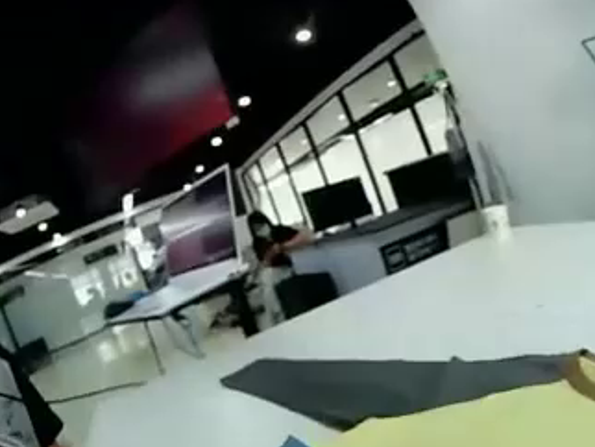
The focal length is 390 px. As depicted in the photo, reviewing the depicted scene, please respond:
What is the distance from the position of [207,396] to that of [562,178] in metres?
2.599

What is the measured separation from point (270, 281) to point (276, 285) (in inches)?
10.81

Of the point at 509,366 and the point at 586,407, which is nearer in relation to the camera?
the point at 586,407

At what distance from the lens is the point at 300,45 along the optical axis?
3.928 m

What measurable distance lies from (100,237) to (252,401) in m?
5.633

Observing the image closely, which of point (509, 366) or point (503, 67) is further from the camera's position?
point (503, 67)

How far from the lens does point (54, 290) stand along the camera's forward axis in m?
4.960

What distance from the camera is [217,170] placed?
0.941 meters

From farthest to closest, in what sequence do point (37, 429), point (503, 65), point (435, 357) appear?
point (503, 65), point (37, 429), point (435, 357)

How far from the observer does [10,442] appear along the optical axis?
23.9cm

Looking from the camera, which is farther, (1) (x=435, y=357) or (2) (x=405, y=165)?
(2) (x=405, y=165)

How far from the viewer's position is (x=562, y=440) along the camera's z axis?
0.196m

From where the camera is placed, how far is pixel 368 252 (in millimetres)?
2458

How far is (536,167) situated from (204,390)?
259.2cm

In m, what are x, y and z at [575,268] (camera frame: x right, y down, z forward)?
(0.475, 0.041, 0.545)

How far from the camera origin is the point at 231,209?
90.3cm

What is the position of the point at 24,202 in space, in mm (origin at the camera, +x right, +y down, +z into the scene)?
(-3553, -505, 4323)

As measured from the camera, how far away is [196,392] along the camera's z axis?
53.3 centimetres

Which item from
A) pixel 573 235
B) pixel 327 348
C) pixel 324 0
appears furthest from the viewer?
pixel 324 0

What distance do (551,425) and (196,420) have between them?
0.399 metres

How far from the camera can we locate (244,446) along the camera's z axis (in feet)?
1.105

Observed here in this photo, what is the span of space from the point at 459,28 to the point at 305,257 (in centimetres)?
216.8

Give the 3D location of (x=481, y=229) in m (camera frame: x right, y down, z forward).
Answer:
(1.306, -0.018, 2.591)
